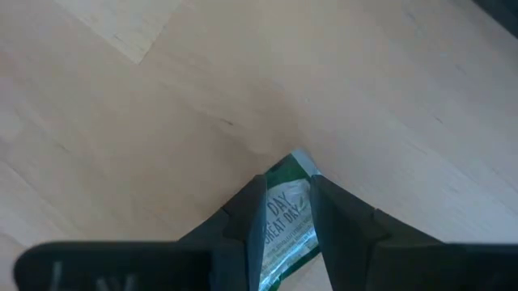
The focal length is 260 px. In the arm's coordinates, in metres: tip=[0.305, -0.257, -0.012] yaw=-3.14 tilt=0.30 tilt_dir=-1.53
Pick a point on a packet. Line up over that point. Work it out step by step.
Packet: at (285, 222)
Going straight down, the gripper lands at: (284, 189)
Error right in the picture ≈ 0.000 m
Error up in the picture ≈ -0.012 m
Picture right, in the arm's axes = (cos(yaw), sin(yaw)) = (cos(-3.14), sin(-3.14)) = (-1.000, -0.002)
Picture up, in the arm's axes = (-sin(yaw), cos(yaw)) = (0.002, -1.000)
Move = error right · picture right + error up · picture up = 0.000 · (-1.000, -0.002) + (-0.012) · (0.002, -1.000) = (0.000, 0.012) m
Goal = tip + move = (0.305, -0.257) + (0.000, 0.012) = (0.305, -0.245) m
Length of the move = √(0.000² + 0.012²) = 0.012 m
Lined up before moving (within 0.02 m)? 0.012 < 0.02, so yes
